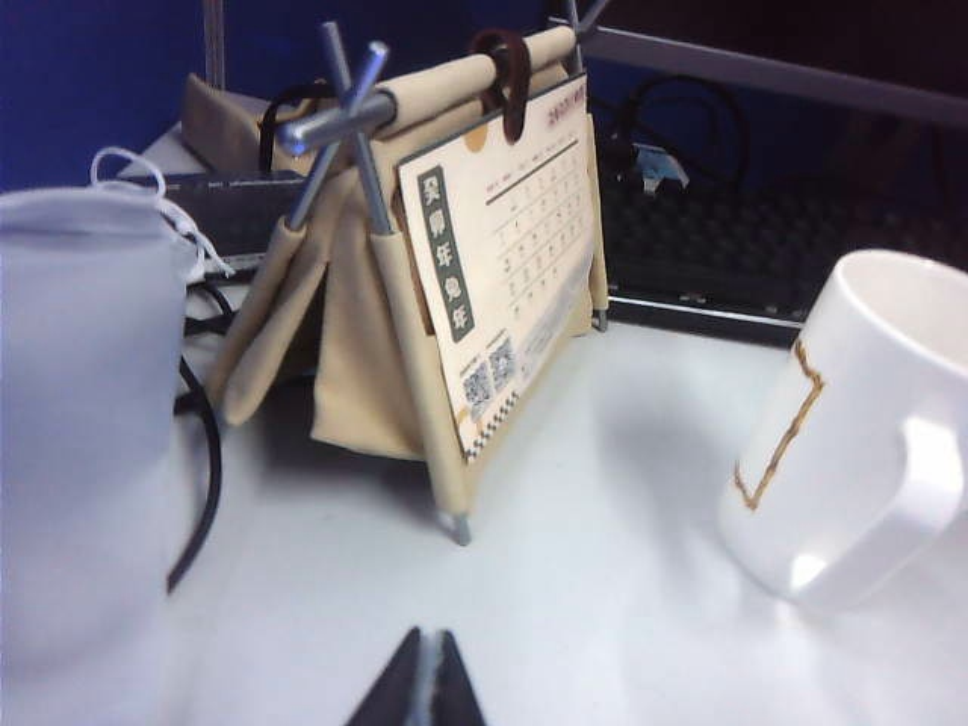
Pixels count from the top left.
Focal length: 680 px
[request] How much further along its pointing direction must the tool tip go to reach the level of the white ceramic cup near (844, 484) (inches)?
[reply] 4.8
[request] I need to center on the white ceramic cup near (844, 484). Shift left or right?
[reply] right
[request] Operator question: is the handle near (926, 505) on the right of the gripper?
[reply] yes
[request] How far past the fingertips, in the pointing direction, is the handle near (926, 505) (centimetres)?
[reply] 9.1
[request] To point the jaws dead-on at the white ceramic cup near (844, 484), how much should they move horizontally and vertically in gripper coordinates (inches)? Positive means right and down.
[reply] 5.0, 2.8
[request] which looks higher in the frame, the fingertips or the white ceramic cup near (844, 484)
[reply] the white ceramic cup near (844, 484)
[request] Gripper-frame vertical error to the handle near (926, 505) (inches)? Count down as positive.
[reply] 2.1
